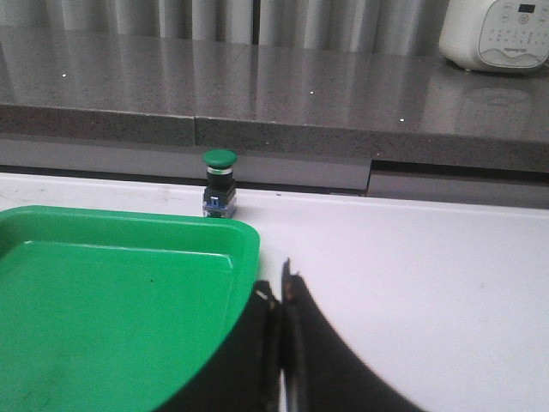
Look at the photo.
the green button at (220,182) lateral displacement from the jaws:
left by 62 millimeters
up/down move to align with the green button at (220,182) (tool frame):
down by 78 millimeters
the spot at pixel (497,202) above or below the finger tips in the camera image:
above
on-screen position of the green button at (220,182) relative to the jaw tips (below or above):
above
